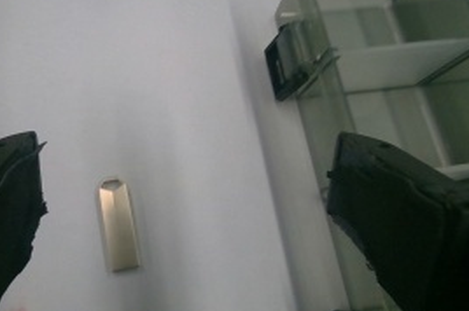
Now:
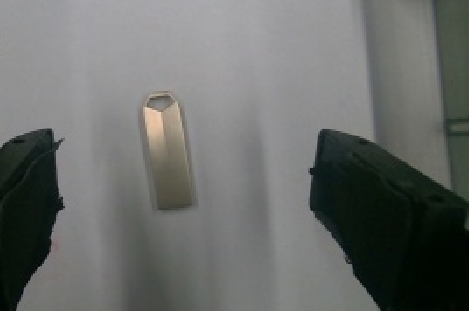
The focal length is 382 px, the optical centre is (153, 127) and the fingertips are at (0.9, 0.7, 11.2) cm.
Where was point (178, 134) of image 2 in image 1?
[126, 208]
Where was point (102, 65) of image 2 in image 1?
[67, 158]
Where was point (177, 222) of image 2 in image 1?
[127, 283]
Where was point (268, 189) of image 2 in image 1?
[199, 251]
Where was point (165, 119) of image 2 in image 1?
[115, 197]
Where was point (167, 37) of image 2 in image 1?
[116, 136]
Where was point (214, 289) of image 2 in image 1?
out of view
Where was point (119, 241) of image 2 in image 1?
[78, 304]
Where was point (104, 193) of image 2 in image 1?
[65, 260]
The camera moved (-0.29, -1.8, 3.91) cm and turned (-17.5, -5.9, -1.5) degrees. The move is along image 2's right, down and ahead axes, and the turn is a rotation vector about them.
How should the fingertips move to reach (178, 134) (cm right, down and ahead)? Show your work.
Match in image 1: (126, 208)
Lens distortion: small
Corrected for the turn = (126, 208) rotated by (17.5, 5.9, 1.5) degrees = (165, 90)
Shift in y = 90 − 134 = -44 px
Pixels from centre = 90 − 127 = -37 px
Depth = (focal length × move down − pixels from centre × move ahead) / shift = (382 × (-1.8) − (-37) × 3.91) / (-44) = (-687.6 − (-144.67)) / (-44) = -542.93 / (-44) = 12.3 cm
Right of the camera = (x − centre x) × depth / focal length = (178 − 153) × 12.3 / 382 = 0.8 cm
Down from the camera = (y − centre y) × depth / focal length = (134 − 127) × 12.3 / 382 = 0.2 cm
Offset = (right, down, depth) − fingertips = (0.8, 0.2, 12.3) − (0.9, 0.7, 11.2) = (-0.1, -0.5, 1.1) cm
Between the fingers? maybe
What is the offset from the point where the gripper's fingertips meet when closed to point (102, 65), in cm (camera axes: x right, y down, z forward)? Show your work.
Match in image 1: (67, 158)
Lens distortion: small
Corrected for the turn = (67, 158) rotated by (17.5, 5.9, 1.5) degrees = (107, 38)
Shift in y = 38 − 65 = -27 px
Pixels from centre = 38 − 127 = -89 px
Depth = (focal length × move down − pixels from centre × move ahead) / shift = (382 × (-1.8) − (-89) × 3.91) / (-27) = (-687.6 − (-347.99)) / (-27) = -339.61 / (-27) = 12.6 cm
Right of the camera = (x − centre x) × depth / focal length = (102 − 153) × 12.6 / 382 = -1.7 cm
Down from the camera = (y − centre y) × depth / focal length = (65 − 127) × 12.6 / 382 = -2.0 cm
Offset = (right, down, depth) − fingertips = (-1.7, -2.0, 12.6) − (0.9, 0.7, 11.2) = (-2.6, -2.7, 1.4) cm
Between the fingers? no
